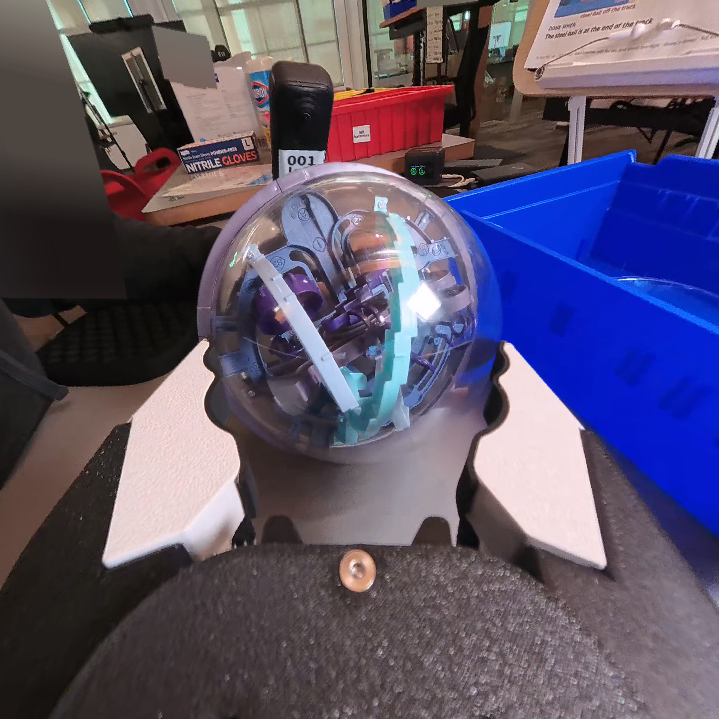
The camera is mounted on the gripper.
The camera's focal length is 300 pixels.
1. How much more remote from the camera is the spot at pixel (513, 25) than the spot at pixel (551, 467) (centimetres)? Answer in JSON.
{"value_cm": 449.3}
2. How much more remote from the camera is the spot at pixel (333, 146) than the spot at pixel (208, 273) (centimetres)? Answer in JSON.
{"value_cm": 55.1}
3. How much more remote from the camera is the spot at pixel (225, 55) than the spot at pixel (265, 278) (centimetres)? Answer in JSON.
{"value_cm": 100.7}
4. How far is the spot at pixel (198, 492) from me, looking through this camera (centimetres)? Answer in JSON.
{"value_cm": 6.5}
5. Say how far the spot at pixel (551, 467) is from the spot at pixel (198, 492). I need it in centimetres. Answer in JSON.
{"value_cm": 8.0}
